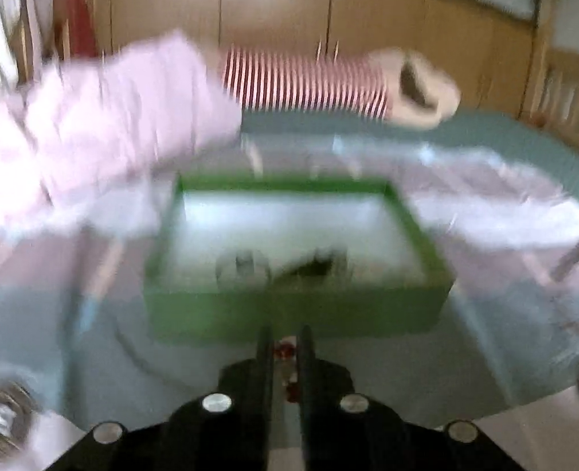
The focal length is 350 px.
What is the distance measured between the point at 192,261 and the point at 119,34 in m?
1.04

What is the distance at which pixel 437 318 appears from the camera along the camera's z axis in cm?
32.1

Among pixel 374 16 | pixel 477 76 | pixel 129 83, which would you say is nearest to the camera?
pixel 129 83

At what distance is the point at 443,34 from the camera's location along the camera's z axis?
1.17 m

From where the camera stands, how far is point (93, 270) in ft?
1.22

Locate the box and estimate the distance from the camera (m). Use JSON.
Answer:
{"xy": [294, 309], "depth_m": 0.290}

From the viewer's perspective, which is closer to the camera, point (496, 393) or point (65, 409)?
point (65, 409)

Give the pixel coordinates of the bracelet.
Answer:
[285,355]

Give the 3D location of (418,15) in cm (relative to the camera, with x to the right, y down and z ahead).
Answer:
(50.4, -86.1, 111.5)

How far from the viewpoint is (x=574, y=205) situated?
24.68 inches

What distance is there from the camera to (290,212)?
1.534 feet

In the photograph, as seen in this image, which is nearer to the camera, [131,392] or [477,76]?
[131,392]

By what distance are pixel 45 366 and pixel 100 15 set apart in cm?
118.1

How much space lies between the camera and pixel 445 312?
0.36 metres

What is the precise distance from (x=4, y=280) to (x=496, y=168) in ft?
3.18

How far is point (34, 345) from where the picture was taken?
0.27m

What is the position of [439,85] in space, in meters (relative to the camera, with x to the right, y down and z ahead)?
(0.497, -0.499, 1.019)

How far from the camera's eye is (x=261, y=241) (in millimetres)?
441

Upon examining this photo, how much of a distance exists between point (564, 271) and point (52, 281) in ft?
2.34
